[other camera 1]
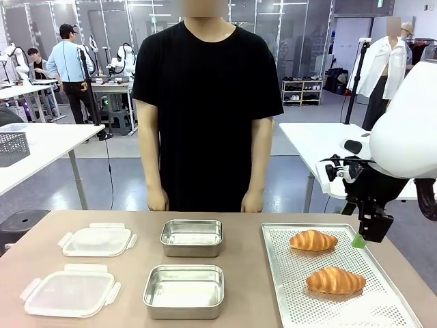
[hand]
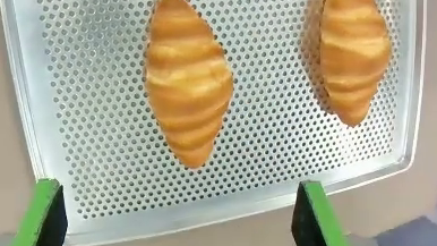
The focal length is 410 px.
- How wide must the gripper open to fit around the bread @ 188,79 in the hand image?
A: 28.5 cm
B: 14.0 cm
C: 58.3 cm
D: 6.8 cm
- D: 6.8 cm
